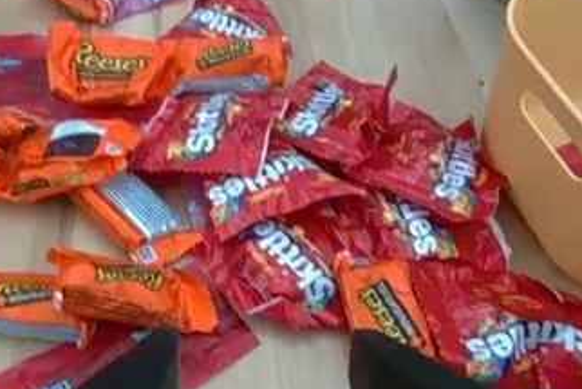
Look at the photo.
Input: In which direction, rightward or leftward from the camera, would a sideways sweep of the orange candy packet near (114, 292) bring it into contact with the reddish packet near (206, 134)? Format: JSON
Output: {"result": "rightward"}
Input: If the arm slides the orange candy packet near (114, 292) to the left in the image, does that move it toward or away from the reddish packet near (206, 134)? Format: JSON
Output: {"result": "away from"}
